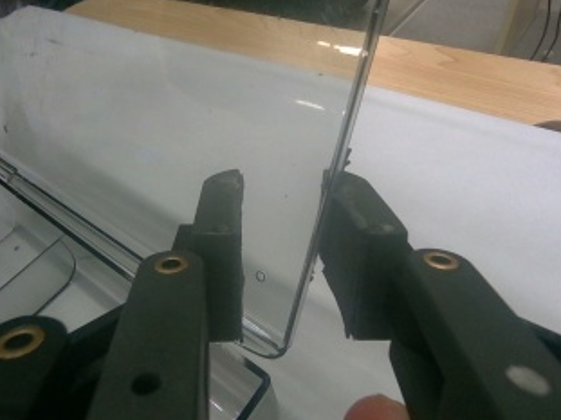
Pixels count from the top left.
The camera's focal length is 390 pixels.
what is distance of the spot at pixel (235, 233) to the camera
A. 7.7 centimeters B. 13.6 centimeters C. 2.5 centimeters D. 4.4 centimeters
A.
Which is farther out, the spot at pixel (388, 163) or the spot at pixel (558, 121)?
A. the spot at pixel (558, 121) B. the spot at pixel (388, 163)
A.
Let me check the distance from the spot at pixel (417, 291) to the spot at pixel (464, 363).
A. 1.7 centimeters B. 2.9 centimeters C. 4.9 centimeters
A.
